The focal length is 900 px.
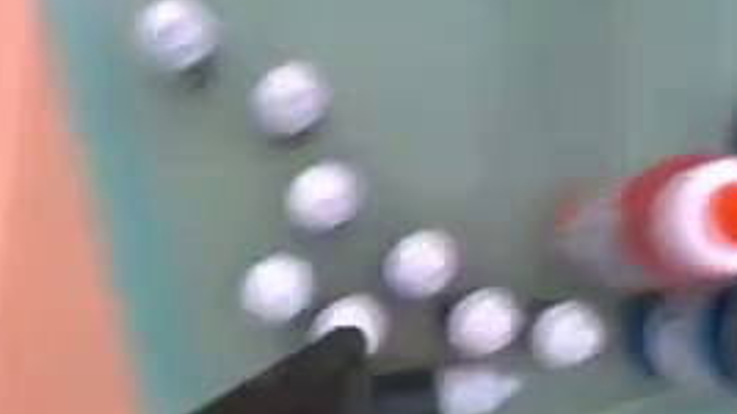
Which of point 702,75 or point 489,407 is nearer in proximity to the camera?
point 489,407

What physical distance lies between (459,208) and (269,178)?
0.061 meters

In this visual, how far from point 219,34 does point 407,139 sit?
0.067 meters

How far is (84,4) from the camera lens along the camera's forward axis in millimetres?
288

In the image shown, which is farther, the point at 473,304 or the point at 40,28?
the point at 40,28

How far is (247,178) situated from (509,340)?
96 millimetres

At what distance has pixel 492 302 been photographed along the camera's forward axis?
25.6cm

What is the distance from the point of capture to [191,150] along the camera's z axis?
28.7 cm

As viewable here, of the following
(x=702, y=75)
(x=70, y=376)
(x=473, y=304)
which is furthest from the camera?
(x=702, y=75)

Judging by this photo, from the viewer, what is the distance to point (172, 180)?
286 mm

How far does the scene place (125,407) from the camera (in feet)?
0.917

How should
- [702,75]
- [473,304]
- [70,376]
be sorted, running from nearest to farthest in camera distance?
[473,304], [70,376], [702,75]

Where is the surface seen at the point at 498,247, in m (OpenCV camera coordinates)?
(0.044, 0.013, 0.292)

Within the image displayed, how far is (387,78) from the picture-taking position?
0.294m

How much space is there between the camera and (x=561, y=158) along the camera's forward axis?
296 millimetres

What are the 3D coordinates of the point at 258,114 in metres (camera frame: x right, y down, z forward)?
(-0.033, -0.029, 0.290)

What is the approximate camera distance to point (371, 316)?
0.925 ft

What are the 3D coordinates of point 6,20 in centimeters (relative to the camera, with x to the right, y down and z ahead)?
(-10.6, -5.5, 28.6)

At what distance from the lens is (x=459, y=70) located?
0.971ft

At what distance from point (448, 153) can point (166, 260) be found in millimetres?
94

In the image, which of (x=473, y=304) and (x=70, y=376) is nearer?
(x=473, y=304)

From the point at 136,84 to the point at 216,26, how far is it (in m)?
0.030

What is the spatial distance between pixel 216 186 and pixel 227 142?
0.014 m
